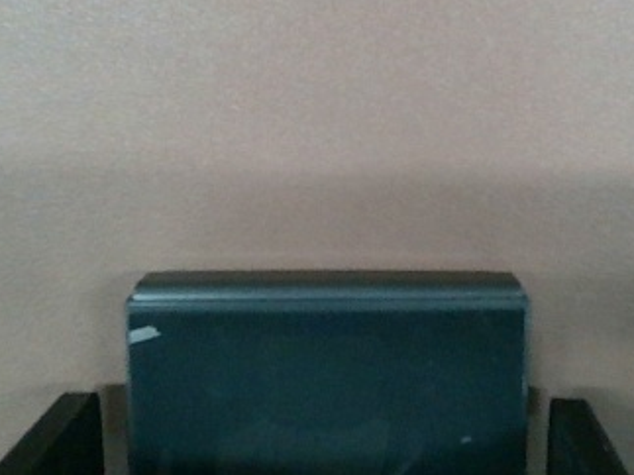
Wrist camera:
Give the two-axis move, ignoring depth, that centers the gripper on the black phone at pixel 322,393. The horizontal and vertical correction to target the black phone at pixel 322,393 is 0 mm left and 17 mm up.
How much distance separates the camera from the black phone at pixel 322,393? The camera is separated from the black phone at pixel 322,393 by 137 mm.
